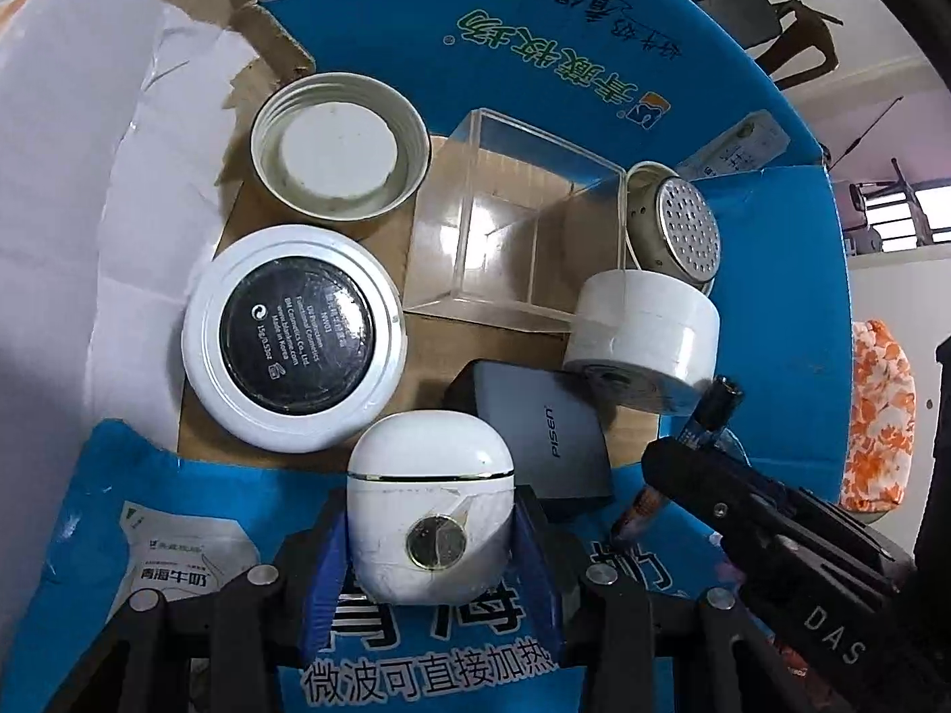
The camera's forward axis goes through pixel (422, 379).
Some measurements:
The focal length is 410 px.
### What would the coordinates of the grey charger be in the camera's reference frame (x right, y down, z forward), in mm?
(40, 18, 139)

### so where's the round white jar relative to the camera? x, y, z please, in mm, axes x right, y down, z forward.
(-41, -13, 122)

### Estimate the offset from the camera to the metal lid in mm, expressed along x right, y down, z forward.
(-30, -82, 127)

